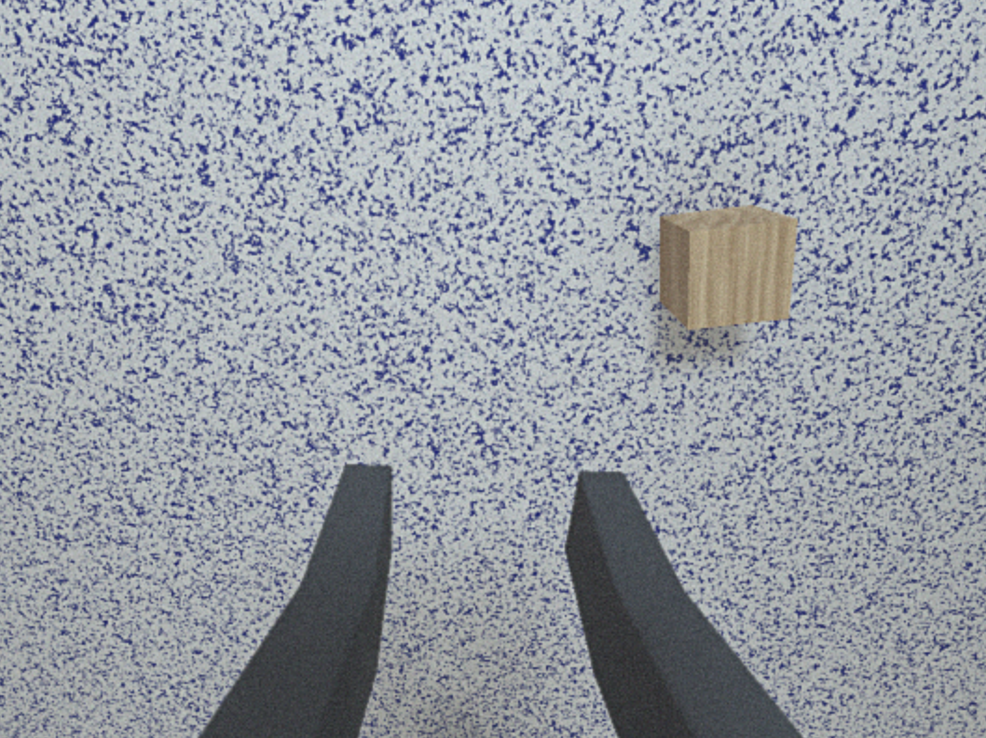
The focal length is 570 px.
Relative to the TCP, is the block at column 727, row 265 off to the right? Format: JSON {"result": true}
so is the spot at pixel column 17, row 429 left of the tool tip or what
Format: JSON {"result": true}
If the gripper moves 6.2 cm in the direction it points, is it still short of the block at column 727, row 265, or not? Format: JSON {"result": true}
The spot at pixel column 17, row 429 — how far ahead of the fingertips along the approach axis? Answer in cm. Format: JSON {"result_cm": 13.6}
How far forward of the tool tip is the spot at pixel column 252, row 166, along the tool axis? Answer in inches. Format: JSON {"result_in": 5.5}
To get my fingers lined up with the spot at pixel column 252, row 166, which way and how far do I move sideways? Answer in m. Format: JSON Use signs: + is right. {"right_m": -0.083}
